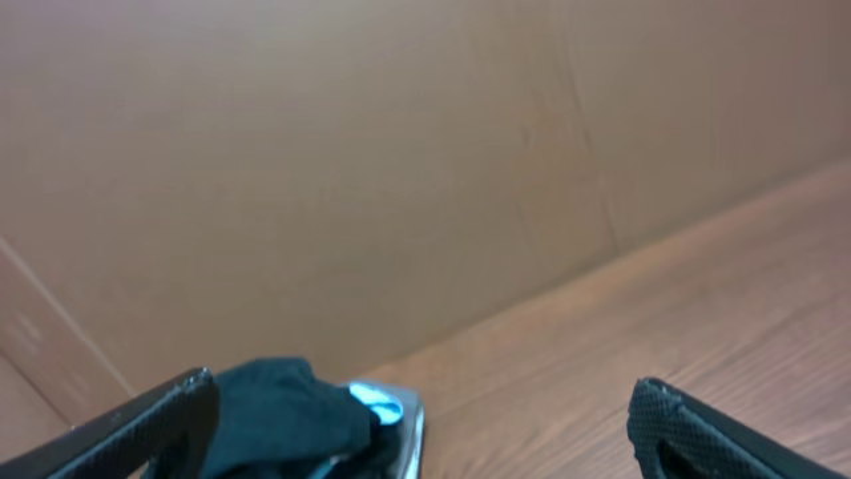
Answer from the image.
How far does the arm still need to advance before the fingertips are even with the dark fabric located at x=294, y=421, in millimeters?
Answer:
202 mm.
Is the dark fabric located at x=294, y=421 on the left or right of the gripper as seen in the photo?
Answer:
My answer: left.
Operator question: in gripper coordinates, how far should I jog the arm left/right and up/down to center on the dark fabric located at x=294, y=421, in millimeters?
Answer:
The gripper should go 118 mm to the left and 241 mm down.
